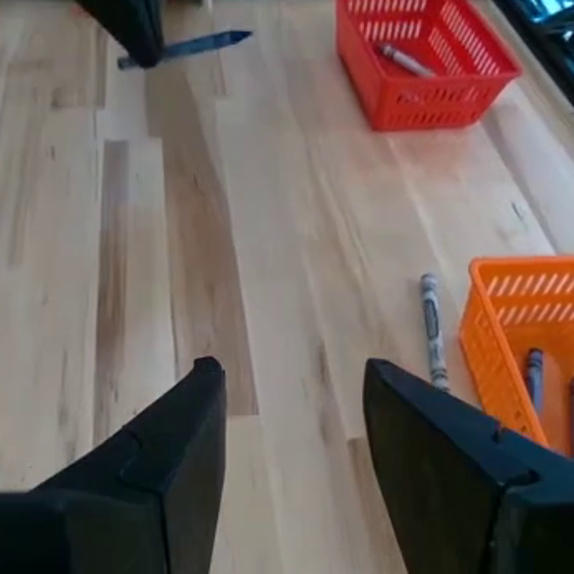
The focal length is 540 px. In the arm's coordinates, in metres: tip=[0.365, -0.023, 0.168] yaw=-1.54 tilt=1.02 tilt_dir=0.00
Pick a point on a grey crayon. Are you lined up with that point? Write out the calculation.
Grey crayon: at (430, 323)
Spot straight below the gripper: (258, 561)
Error right in the image ≈ 0.105 m
Error up in the image ≈ 0.131 m
Image right, in the arm's axes = (cos(yaw), sin(yaw)) = (cos(-1.54), sin(-1.54)) = (0.031, -1.000)
Image up, in the arm's axes = (-sin(yaw), cos(yaw)) = (1.000, 0.031)
Move = error right × image right + error up × image up = 0.105 × (0.031, -1.000) + 0.131 × (1.000, 0.031) = (0.134, -0.101) m
New position = tip + move = (0.365, -0.023) + (0.134, -0.101) = (0.499, -0.124) m
Length of the move = √(0.134² + (-0.101)²) = 0.168 m
Lined up (within 0.02 m)? 0.168 ≥ 0.02, so no
